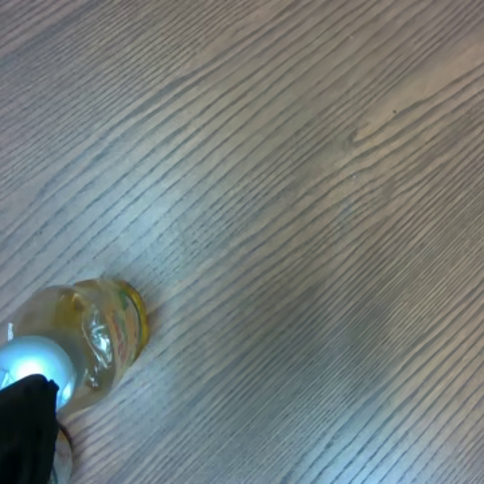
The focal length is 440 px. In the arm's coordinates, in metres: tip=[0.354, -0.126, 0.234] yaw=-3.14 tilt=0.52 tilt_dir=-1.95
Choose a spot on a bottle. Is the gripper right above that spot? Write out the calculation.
Bottle: at (79, 315)
Spot straight below the gripper: (221, 302)
Offset right in the image ≈ -0.075 m
Offset up in the image ≈ 0.003 m
Image right, in the arm's axes = (cos(yaw), sin(yaw)) = (cos(-3.14), sin(-3.14)) = (-1.000, -0.002)
Image up, in the arm's axes = (-sin(yaw), cos(yaw)) = (0.002, -1.000)
Move = offset right × image right + offset up × image up = -0.075 × (-1.000, -0.002) + 0.003 × (0.002, -1.000) = (0.075, -0.003) m
Target = tip + move = (0.354, -0.126) + (0.075, -0.003) = (0.429, -0.129) m
Distance to move = √(0.075² + (-0.003)²) = 0.075 m
Lined up (within 0.02 m)? 0.075 ≥ 0.02, so no
